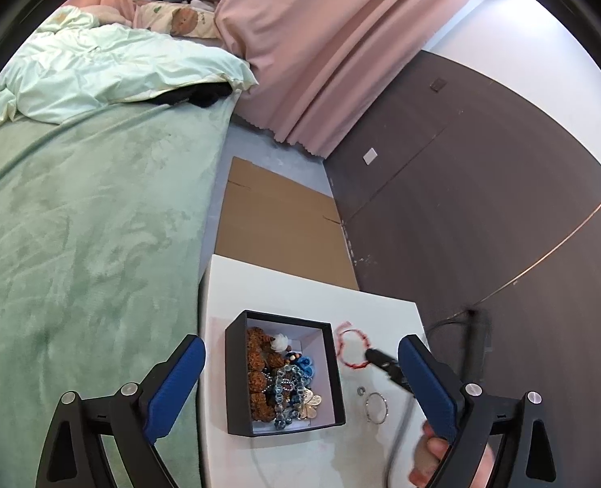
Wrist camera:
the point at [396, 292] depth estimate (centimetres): 97
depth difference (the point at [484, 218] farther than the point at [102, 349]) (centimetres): 55
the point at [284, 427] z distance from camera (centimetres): 20
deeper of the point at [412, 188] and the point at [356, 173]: point at [356, 173]
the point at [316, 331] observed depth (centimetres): 27
